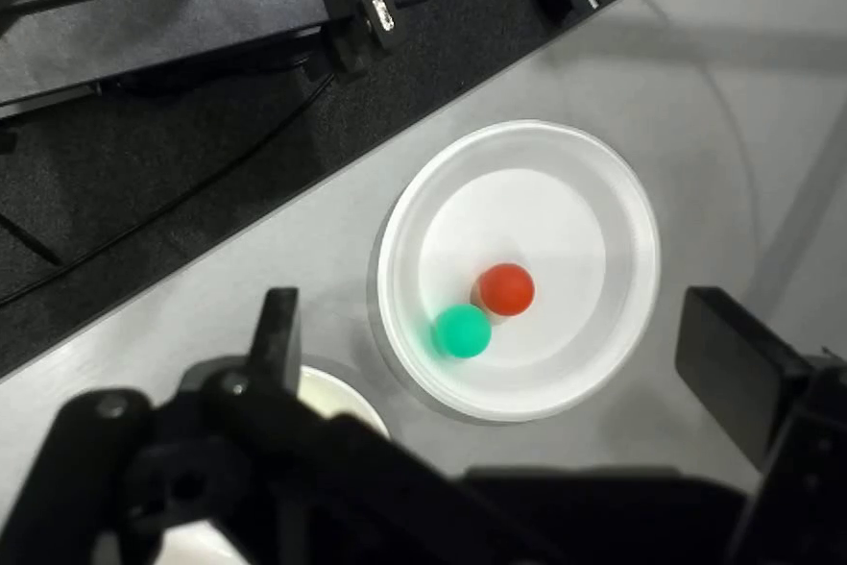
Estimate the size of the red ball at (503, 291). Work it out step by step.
True span ≈ 4.0 cm
Edges: (481, 302), (531, 278)
Span in the image = √((531 - 481)² + (302 - 278)²) = 55 px
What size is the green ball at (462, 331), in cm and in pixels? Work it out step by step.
True span ≈ 3.9 cm
Edges: (434, 331), (490, 331)
Span in the image = 490 - 434 = 56 px
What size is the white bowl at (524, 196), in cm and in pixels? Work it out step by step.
True span ≈ 22.2 cm
Edges: (518, 121), (518, 421)
Span in the image = 421 - 121 = 300 px
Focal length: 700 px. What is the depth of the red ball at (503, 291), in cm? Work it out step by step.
Distance = focal length × true span / span in the image = 700 × 4.0 / 55 = 50.9 cm
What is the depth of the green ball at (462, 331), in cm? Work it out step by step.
Distance = focal length × true span / span in the image = 700 × 3.9 / 56 = 48.8 cm
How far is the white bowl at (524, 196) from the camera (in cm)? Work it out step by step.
Distance = focal length × true span / span in the image = 700 × 22.2 / 300 = 51.8 cm
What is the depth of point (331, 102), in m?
1.318
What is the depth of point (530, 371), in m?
0.542
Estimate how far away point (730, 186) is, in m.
0.575
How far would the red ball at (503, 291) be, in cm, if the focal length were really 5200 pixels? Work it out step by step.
Distance = focal length × true span / span in the image = 5200 × 4.0 / 55 = 378.2 cm
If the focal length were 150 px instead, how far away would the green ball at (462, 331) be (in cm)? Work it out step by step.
Distance = focal length × true span / span in the image = 150 × 3.9 / 56 = 10.4 cm
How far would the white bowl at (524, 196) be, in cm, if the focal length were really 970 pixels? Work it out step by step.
Distance = focal length × true span / span in the image = 970 × 22.2 / 300 = 71.8 cm
